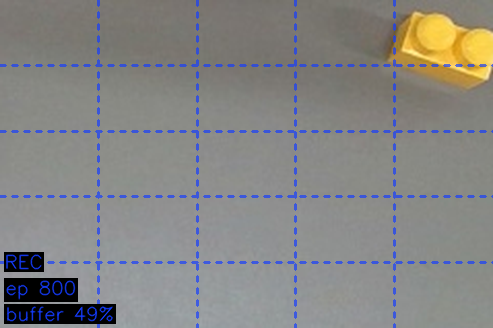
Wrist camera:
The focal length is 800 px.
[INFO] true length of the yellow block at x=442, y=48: 6.7 cm
